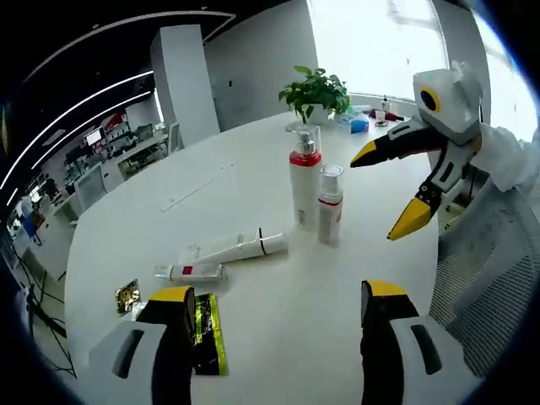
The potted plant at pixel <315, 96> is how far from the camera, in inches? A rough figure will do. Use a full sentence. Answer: The potted plant at pixel <315, 96> lies at roughly 31 in from the camera.
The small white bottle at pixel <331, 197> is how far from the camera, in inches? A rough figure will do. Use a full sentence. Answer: The small white bottle at pixel <331, 197> lies at roughly 8 in from the camera.
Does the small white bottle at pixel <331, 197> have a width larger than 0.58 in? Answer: yep
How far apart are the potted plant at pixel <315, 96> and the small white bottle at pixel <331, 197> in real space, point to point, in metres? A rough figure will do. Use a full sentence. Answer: The distance from the potted plant at pixel <315, 96> to the small white bottle at pixel <331, 197> is 0.79 m.
